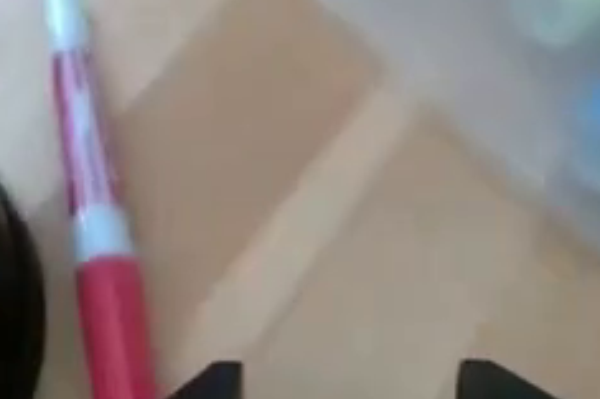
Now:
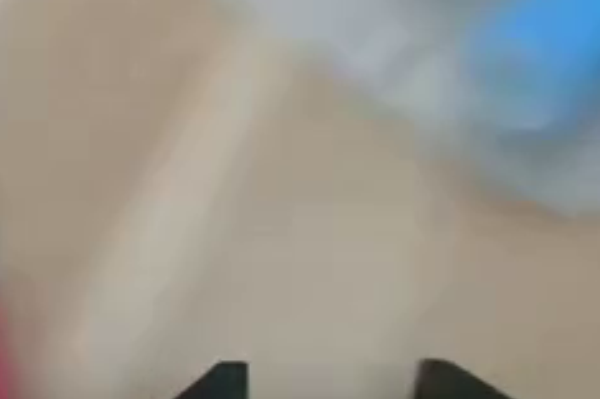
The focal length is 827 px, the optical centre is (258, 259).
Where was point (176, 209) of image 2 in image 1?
[306, 225]
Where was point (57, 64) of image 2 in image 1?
[229, 99]
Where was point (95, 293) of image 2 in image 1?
[230, 284]
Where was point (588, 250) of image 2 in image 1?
out of view
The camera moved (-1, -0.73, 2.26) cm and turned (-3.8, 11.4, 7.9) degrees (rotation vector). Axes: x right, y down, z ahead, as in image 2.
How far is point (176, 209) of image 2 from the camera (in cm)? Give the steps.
Same point in image 1: (306, 225)
Lens distortion: small
Corrected for the turn = (306, 225) rotated by (3.8, -11.4, -7.9) degrees = (132, 174)
Shift in x = 132 - 176 = -44 px
Pixels from centre = 132 - 258 = -126 px
Depth = (focal length × move right - pixels from centre × move ahead) / shift = (827 × (-1) - (-126) × 2.26) / (-44) = (-827 - (-284.76)) / (-44) = -542.24 / (-44) = 12.3 cm
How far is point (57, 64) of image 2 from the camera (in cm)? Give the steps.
Same point in image 1: (229, 99)
Lens distortion: small
Corrected for the turn = (229, 99) rotated by (3.8, -11.4, -7.9) degrees = (33, 53)
Shift in x = 33 - 57 = -24 px
Pixels from centre = 33 - 258 = -225 px
Depth = (focal length × move right - pixels from centre × move ahead) / shift = (827 × (-1) - (-225) × 2.26) / (-24) = (-827 - (-508.5)) / (-24) = -318.5 / (-24) = 13.3 cm
